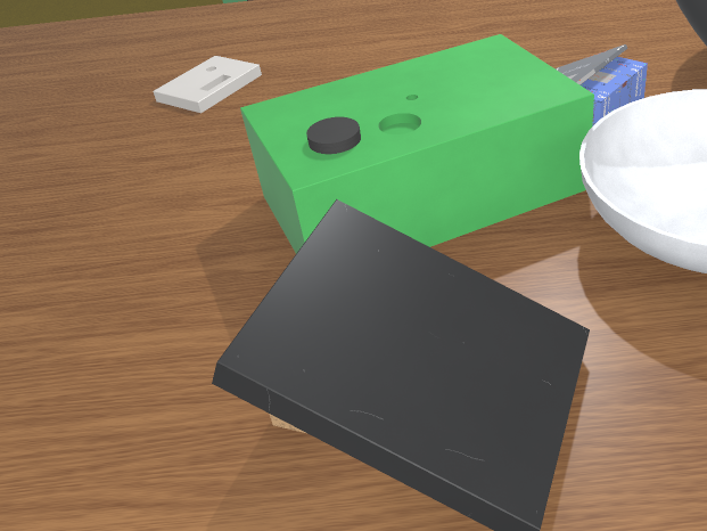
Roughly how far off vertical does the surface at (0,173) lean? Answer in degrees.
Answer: 90°
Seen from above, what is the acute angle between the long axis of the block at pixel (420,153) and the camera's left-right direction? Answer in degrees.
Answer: 21°
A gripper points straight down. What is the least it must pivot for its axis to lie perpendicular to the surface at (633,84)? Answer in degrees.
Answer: 89°
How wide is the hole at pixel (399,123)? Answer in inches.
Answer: 1 in
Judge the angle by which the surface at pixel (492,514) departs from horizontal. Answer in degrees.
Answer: 90°
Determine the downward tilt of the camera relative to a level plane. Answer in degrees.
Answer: 38°
